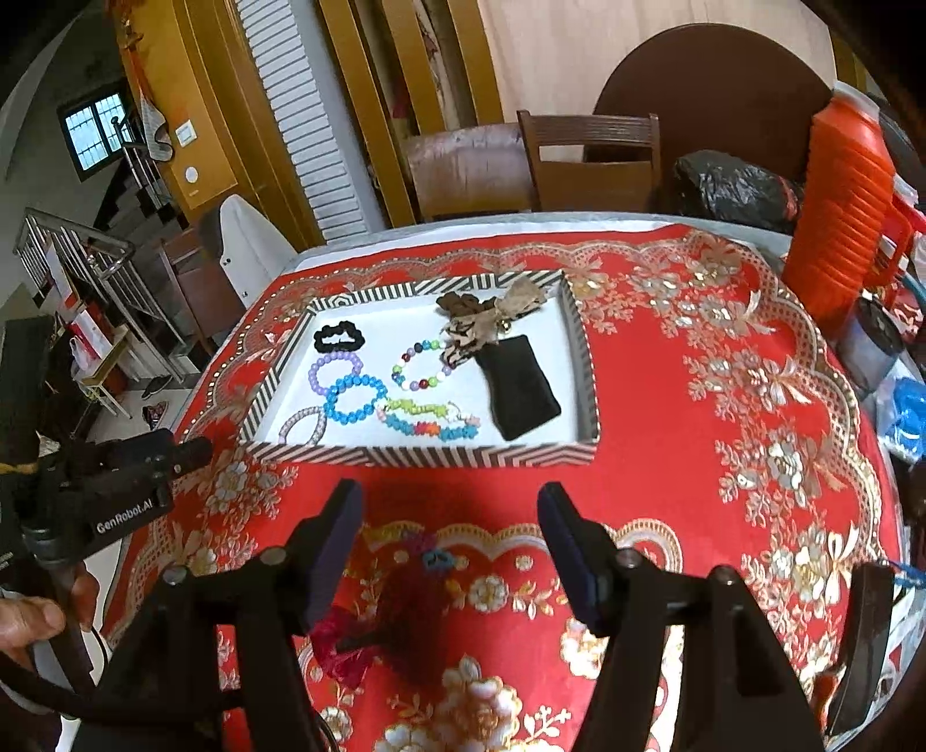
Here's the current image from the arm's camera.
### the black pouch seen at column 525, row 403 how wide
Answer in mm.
50 mm

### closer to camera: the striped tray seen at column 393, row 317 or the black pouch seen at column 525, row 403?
the black pouch

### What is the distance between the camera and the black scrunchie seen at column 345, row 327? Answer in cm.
43 cm

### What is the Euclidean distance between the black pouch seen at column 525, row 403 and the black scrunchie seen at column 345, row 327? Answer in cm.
26 cm

